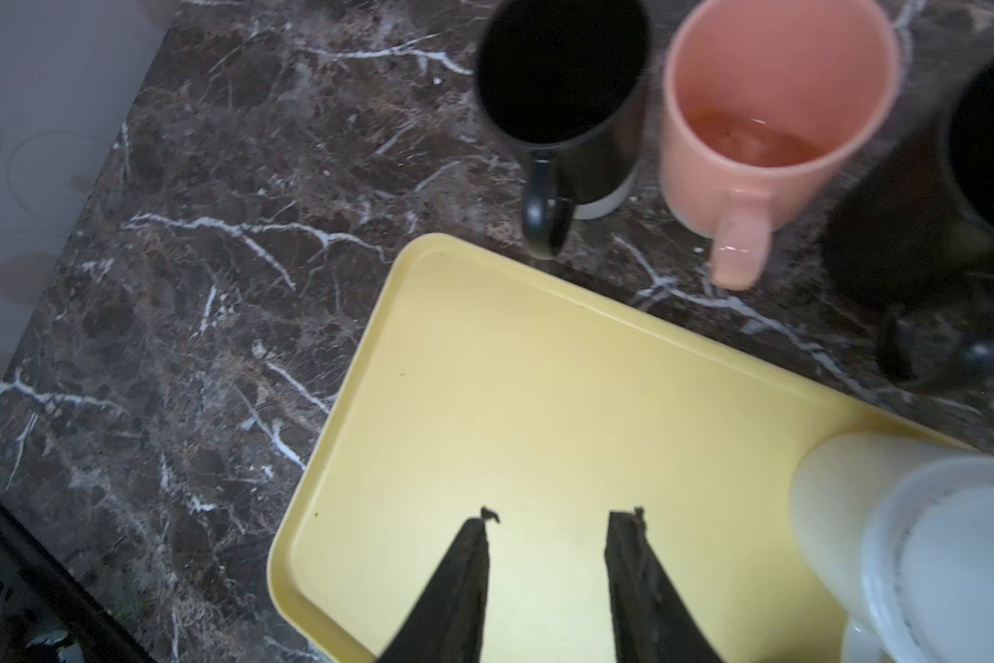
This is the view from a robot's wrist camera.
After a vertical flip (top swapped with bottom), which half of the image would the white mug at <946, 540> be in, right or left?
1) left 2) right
2)

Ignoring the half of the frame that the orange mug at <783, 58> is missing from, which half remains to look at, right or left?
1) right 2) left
1)

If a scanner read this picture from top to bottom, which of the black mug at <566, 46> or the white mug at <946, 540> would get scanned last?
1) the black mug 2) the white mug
2)

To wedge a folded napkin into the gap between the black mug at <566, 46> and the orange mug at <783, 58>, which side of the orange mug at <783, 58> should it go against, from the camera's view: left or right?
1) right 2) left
2)

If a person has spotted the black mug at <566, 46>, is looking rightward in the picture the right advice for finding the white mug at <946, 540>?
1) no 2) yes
2)

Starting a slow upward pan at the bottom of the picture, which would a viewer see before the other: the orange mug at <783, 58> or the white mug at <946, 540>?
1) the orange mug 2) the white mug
2)

